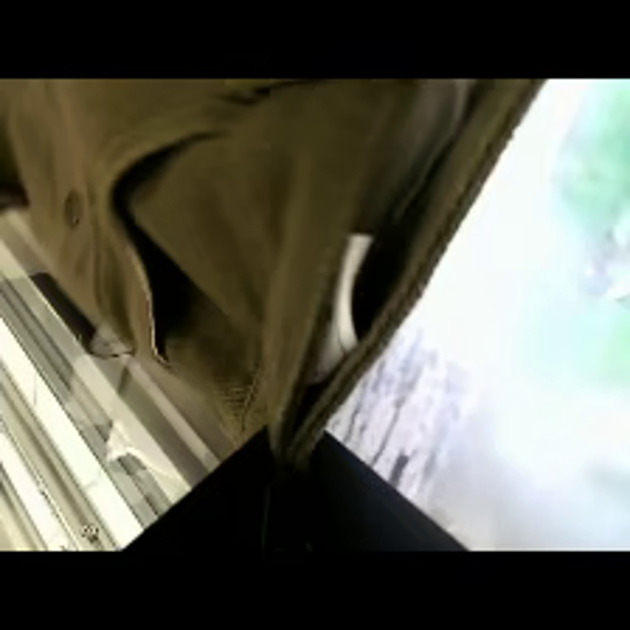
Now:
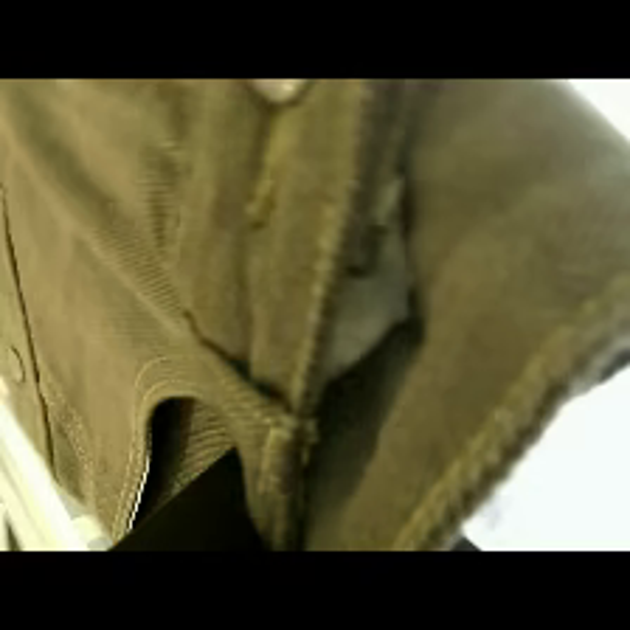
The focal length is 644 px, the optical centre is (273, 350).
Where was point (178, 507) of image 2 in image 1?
on the gripper
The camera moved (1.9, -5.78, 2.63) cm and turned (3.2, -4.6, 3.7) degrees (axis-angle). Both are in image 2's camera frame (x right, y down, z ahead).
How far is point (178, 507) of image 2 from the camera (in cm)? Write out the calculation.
In image 1: it moves with the camera, so can't triangulate
Depth by eye ~ 11.7 cm
